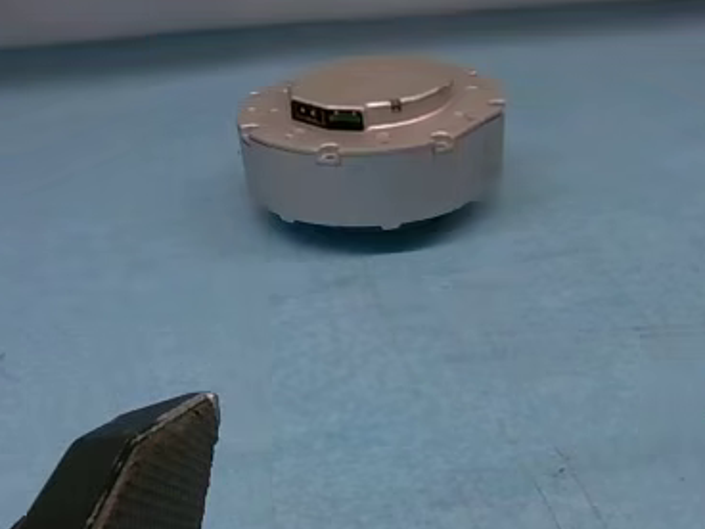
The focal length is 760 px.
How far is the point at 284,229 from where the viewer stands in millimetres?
305

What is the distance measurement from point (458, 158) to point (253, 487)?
147 mm

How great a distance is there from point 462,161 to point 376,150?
0.115ft

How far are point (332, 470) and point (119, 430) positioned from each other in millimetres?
119

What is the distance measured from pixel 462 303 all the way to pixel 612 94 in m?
0.225

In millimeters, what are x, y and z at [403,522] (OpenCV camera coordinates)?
(12, 63, 181)

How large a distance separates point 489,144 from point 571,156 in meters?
0.076

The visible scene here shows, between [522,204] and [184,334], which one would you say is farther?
[522,204]

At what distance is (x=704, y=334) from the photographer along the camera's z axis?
23.3cm

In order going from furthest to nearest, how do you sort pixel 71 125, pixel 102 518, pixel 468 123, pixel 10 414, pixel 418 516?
pixel 71 125 → pixel 468 123 → pixel 10 414 → pixel 418 516 → pixel 102 518

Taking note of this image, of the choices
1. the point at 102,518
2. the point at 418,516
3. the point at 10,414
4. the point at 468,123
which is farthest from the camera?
the point at 468,123

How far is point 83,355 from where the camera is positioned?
0.246 meters

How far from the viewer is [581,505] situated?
180 mm

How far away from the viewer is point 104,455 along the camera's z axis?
0.259 ft

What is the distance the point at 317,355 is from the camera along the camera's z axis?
237 millimetres

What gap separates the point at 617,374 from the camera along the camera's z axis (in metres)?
0.219

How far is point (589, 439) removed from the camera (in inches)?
7.79

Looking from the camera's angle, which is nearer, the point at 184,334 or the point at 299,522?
the point at 299,522

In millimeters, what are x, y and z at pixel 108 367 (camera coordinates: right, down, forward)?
(-77, 33, 240)

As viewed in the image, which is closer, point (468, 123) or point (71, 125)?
point (468, 123)

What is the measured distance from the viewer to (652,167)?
0.338 metres

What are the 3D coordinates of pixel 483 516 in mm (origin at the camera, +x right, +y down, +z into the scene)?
(32, 62, 180)

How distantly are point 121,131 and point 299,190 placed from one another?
0.165 metres
